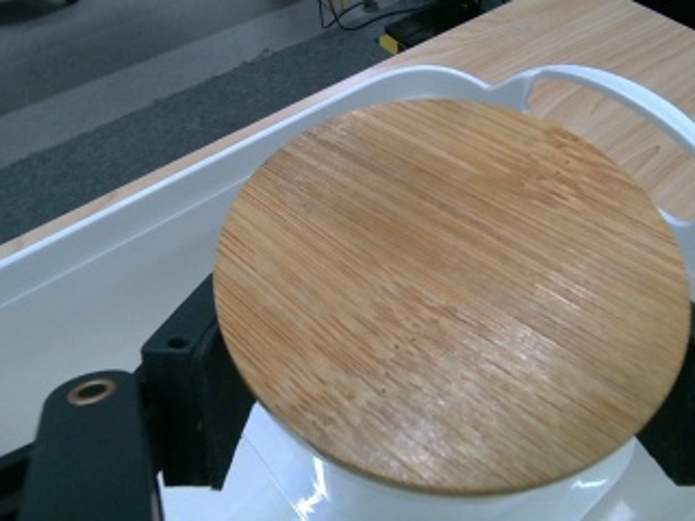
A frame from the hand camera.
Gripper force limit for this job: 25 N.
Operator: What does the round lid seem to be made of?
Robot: Bamboo or a similar wood
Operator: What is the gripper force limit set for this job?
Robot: 25 N
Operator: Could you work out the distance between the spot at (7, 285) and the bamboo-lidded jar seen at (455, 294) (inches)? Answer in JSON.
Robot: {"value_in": 6.0}
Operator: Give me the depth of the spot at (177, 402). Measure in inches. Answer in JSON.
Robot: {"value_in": 2.8}
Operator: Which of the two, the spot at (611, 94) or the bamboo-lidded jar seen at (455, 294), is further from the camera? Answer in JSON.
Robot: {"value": "spot at (611, 94)"}
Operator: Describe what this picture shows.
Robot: A black gripper is around a white container with a round wooden lid, over a white tray with a handle on a light wood-patterned table, with a grey floor behind.
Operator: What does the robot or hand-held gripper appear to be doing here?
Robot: It seems to be gripping a round, lidded white container that is over a white tray.
